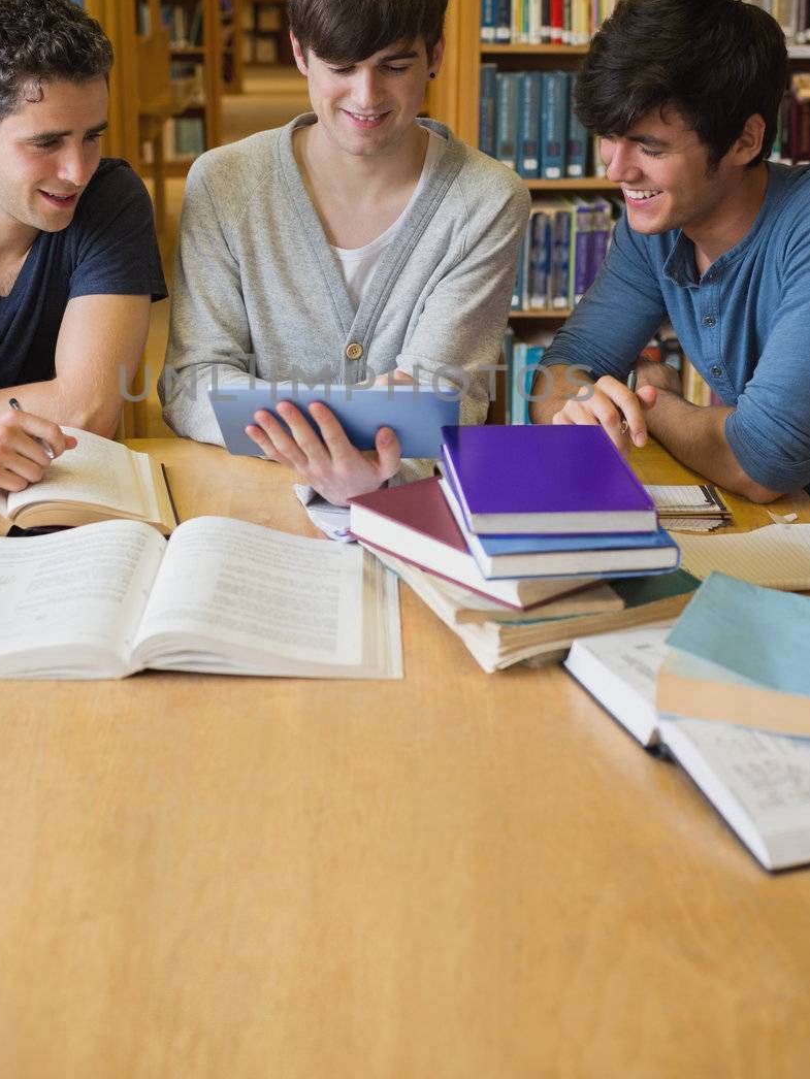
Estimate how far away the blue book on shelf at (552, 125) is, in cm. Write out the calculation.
Endpoints: (555, 71), (552, 179)
Actual size ≈ 30.1 cm
Size in the image = √((555 − 552)² + (179 − 71)²) = 108 px
Focal length ≈ 1290 px
Depth = focal length × actual size ÷ size in the image = 1290 × 30.1 ÷ 108 = 359.5 cm
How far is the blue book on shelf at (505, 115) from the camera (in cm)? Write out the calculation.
Endpoints: (507, 72), (505, 163)
Actual size ≈ 25.4 cm
Size in the image = √((507 − 505)² + (163 − 72)²) = 91 px
Depth = focal length × actual size ÷ size in the image = 1290 × 25.4 ÷ 91 = 360.1 cm
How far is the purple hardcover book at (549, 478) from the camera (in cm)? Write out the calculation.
Endpoints: (448, 481), (641, 482)
Actual size ≈ 16.2 cm
Size in the image = √((641 − 448)² + (482 − 481)²) = 193 px
Depth = focal length × actual size ÷ size in the image = 1290 × 16.2 ÷ 193 = 108.3 cm
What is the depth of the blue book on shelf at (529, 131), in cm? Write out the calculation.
Endpoints: (530, 73), (527, 178)
Actual size ≈ 29.6 cm
Size in the image = √((530 − 527)² + (178 − 73)²) = 105 px
Depth = focal length × actual size ÷ size in the image = 1290 × 29.6 ÷ 105 = 363.7 cm
